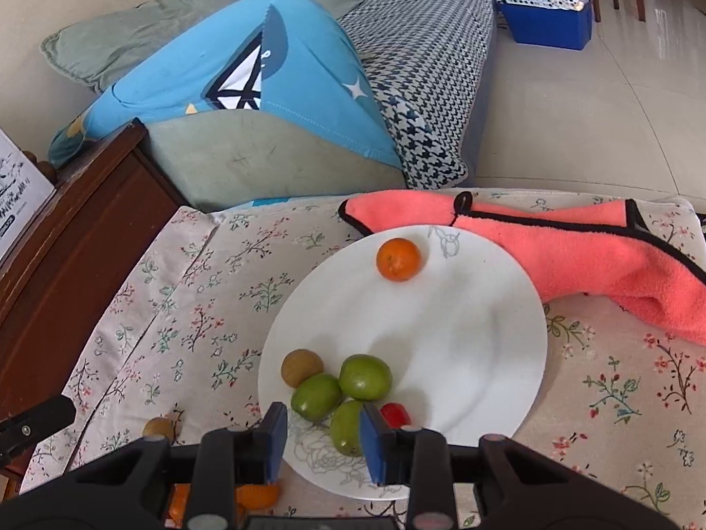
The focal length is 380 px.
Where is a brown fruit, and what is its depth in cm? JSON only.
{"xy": [301, 367], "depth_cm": 25.6}
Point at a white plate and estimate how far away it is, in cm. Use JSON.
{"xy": [479, 336], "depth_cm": 22.8}
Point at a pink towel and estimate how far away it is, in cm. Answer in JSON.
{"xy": [581, 253], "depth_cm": 19.0}
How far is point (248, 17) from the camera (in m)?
0.262
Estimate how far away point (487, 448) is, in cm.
8.0
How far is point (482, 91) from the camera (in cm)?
78.5
